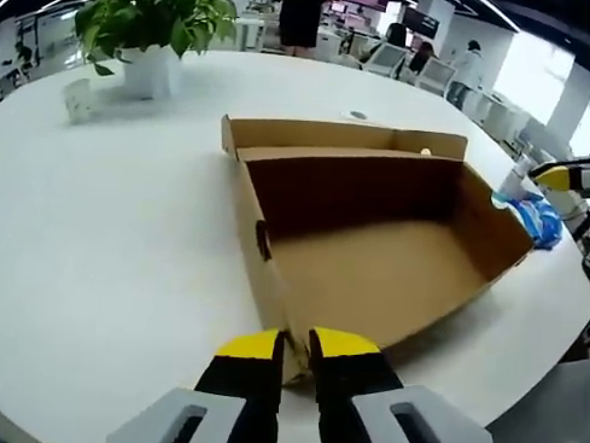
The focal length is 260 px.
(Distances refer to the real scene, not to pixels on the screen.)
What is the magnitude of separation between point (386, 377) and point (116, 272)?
237mm

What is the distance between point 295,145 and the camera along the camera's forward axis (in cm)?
36.4

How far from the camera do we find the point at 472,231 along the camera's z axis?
0.276 metres

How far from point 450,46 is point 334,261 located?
6970 millimetres

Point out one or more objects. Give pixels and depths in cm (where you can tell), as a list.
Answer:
- potted plant (151, 22): 28.9 cm
- wipes pack (533, 219)
- brown cardboard shoe box (386, 256): 25.0 cm
- small cup (76, 99)

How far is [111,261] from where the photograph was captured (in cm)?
20.1

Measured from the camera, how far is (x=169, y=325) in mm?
178

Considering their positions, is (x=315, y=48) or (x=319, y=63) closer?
(x=319, y=63)

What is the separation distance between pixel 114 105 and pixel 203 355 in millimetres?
554

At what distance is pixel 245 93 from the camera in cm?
52.0

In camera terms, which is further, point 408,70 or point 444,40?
point 444,40

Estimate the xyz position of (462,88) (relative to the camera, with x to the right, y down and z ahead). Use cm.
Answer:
(230.2, -181.8, 258.9)

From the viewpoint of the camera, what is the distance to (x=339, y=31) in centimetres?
268.5

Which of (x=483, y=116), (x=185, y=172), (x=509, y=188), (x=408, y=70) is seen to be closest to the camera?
(x=185, y=172)

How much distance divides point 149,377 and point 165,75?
0.536m

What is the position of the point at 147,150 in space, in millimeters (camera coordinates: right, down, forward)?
(-220, -105, 325)

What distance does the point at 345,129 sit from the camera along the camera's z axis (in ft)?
1.242

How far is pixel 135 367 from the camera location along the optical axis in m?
0.147
